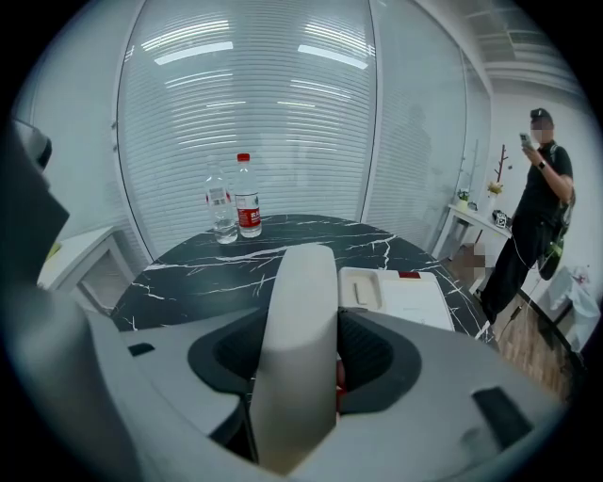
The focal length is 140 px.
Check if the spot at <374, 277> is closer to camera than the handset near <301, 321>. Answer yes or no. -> No
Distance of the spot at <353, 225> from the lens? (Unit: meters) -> 0.503 meters
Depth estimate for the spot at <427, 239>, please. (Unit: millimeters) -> 1028 millimeters
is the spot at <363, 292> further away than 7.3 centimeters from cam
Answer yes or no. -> Yes
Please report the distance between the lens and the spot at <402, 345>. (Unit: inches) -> 1.8 inches
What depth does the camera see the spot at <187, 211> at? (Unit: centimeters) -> 48.1 centimeters
